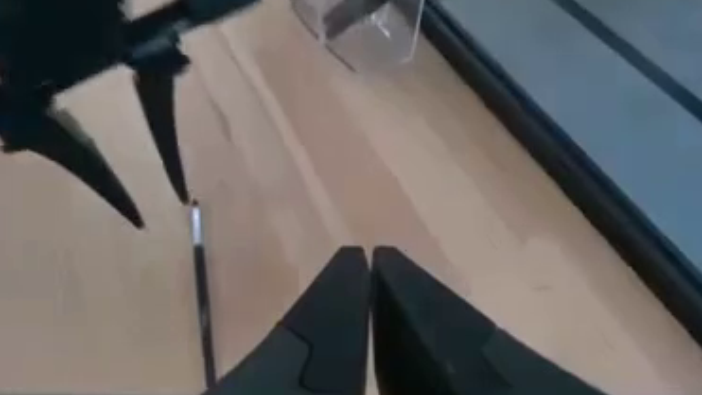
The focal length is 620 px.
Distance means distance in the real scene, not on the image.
### Could you work out the distance between point (640, 57) and point (19, 36)?
204.5 cm.

### What distance is point (409, 112) from the camera at?
46.6 cm.

### Compare point (112, 256) with point (19, 36): which one is closer to the camera?
Point (19, 36).

### How far away does point (625, 51) sit from the point where this was shot?
198.5 cm.

### From the camera's point of view, is point (421, 50) or point (419, 329) farther away?
Point (421, 50).

